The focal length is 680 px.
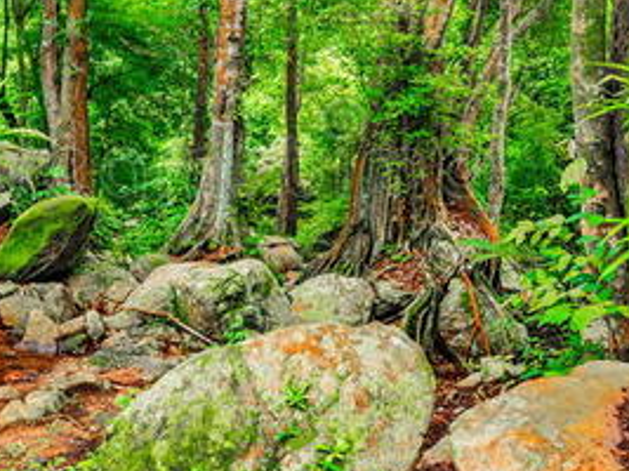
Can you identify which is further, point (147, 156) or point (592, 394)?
point (147, 156)

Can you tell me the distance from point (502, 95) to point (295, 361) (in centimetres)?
679

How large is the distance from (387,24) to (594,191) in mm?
3870

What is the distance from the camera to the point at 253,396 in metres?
2.99

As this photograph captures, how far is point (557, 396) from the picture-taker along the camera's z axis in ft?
8.74

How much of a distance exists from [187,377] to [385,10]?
15.3 ft

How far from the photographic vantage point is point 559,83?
38.7 ft

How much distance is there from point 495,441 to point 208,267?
15.0 feet

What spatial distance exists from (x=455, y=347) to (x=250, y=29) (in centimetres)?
484

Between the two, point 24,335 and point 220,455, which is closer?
point 220,455

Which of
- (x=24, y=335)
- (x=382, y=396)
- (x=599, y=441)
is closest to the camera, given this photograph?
(x=599, y=441)

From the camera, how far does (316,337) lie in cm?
319

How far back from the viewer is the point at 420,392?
3048 millimetres

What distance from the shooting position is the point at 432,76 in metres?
6.50

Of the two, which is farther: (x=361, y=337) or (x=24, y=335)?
(x=24, y=335)

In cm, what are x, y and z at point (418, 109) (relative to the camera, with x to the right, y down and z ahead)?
(98, -124, 670)

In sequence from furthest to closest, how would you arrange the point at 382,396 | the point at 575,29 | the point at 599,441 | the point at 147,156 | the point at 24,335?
the point at 147,156, the point at 24,335, the point at 575,29, the point at 382,396, the point at 599,441

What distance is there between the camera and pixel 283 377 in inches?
120

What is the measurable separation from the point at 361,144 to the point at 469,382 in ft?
11.3

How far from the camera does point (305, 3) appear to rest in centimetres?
712

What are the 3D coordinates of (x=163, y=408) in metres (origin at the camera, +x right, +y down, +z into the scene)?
(-0.67, 0.74, 3.03)

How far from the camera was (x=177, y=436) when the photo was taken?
2912 mm

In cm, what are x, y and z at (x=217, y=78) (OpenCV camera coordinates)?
(-115, -184, 777)
